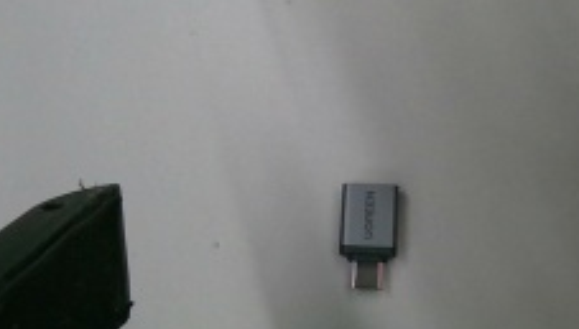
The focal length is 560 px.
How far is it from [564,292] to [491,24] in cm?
7.6

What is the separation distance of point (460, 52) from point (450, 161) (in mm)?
33

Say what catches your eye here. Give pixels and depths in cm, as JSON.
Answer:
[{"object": "small grey adapter", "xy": [371, 233], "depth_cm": 13.7}]

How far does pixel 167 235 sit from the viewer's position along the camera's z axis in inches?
6.04

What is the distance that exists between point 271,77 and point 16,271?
104 millimetres

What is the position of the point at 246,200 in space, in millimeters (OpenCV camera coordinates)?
(-11, 10, 153)

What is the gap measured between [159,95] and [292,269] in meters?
0.06

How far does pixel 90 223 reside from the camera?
8.1 centimetres

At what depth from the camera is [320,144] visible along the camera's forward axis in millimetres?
153

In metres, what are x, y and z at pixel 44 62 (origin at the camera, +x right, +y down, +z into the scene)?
(-0.073, -0.031, 0.172)

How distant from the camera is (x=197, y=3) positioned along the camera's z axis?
170 mm

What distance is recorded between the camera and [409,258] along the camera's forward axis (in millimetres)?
142

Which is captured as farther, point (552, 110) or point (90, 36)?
point (90, 36)

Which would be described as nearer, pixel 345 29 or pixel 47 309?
pixel 47 309

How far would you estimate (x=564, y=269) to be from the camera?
0.14m

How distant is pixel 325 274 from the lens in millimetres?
144

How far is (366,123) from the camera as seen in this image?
0.501 feet

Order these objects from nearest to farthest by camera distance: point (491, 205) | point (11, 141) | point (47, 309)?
point (47, 309) < point (491, 205) < point (11, 141)
